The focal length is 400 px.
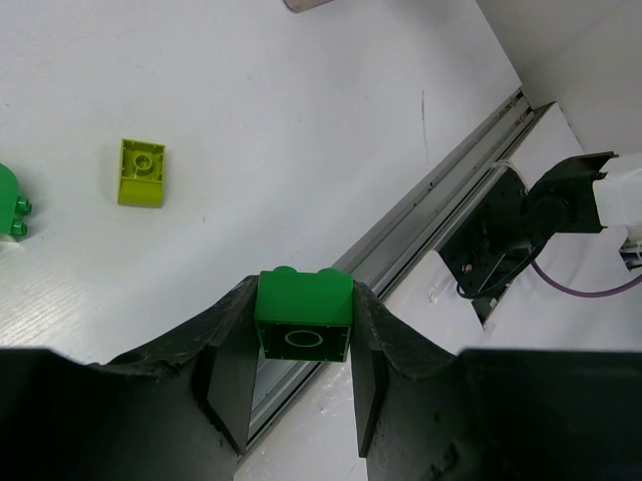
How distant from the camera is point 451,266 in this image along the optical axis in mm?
464

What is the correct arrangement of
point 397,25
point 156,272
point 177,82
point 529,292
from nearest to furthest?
point 156,272, point 177,82, point 397,25, point 529,292

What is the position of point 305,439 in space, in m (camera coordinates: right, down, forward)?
(-0.014, 0.174, 0.350)

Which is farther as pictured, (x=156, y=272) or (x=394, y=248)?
(x=394, y=248)

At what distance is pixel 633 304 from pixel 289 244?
0.661 metres

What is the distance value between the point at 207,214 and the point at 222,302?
24.1 cm

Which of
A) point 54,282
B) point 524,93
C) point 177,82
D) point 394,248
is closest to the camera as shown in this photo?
point 54,282

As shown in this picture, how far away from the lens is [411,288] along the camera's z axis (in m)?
0.435

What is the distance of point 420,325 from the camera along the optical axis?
43.3 cm

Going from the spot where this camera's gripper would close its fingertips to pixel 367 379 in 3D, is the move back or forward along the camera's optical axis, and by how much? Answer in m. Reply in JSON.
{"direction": "back", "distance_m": 0.070}

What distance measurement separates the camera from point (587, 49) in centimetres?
57.1

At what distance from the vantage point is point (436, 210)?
0.497 m

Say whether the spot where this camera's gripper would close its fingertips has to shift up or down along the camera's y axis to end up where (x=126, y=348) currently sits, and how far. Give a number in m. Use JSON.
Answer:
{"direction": "down", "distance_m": 0.062}

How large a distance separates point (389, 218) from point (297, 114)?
0.153 metres

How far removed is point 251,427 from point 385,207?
10.29 inches

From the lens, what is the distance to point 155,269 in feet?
1.032

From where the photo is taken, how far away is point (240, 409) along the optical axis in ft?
0.341

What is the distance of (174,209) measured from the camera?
0.328 meters

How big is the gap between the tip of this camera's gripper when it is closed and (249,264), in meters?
0.212

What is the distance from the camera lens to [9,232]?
0.812ft

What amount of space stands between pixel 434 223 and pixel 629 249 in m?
0.440

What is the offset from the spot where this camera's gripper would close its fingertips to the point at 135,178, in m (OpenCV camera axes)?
(-0.134, -0.066, 0.147)

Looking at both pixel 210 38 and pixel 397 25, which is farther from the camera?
pixel 397 25

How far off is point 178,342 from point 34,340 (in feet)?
0.830

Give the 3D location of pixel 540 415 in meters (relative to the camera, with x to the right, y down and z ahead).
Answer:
(0.017, 0.013, 0.030)

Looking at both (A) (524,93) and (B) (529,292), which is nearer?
(B) (529,292)

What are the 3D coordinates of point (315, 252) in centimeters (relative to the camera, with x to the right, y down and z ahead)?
(-0.5, 0.8, 38.9)
